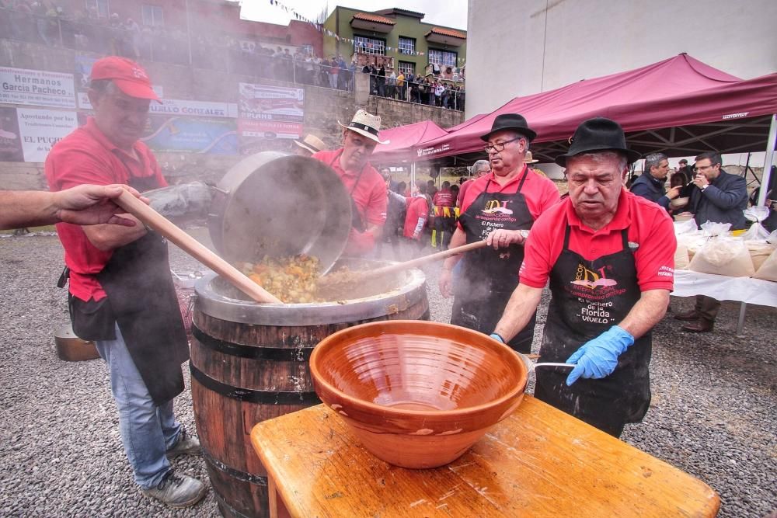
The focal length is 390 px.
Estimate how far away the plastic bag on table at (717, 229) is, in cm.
466.4
